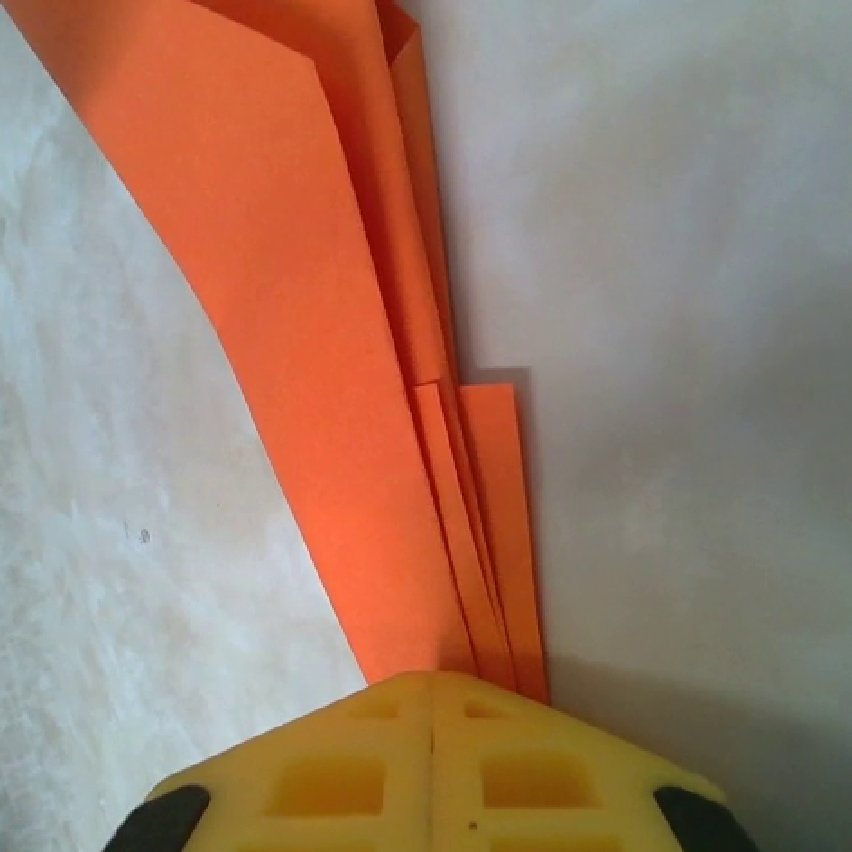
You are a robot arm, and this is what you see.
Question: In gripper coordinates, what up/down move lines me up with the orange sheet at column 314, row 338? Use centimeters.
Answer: up 4.5

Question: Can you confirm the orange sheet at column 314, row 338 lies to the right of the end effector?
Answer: No

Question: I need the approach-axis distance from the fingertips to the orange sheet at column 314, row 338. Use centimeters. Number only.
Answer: 1.7

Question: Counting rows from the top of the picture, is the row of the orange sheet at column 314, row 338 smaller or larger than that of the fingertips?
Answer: Smaller

